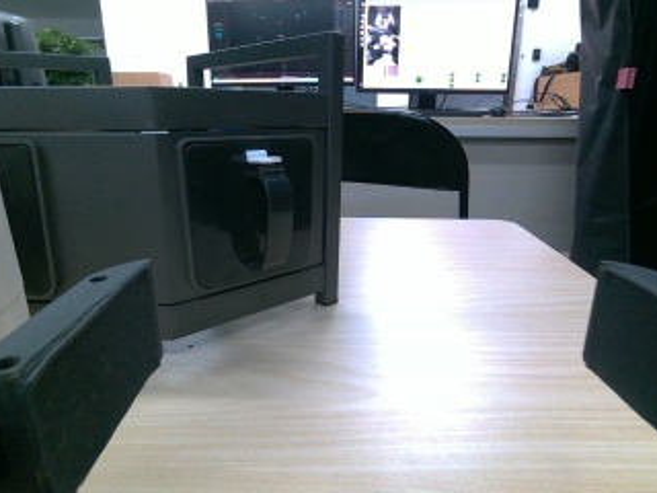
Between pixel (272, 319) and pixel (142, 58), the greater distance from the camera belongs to pixel (142, 58).
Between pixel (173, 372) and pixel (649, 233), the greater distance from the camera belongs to pixel (649, 233).
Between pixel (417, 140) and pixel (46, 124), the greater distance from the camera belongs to pixel (417, 140).
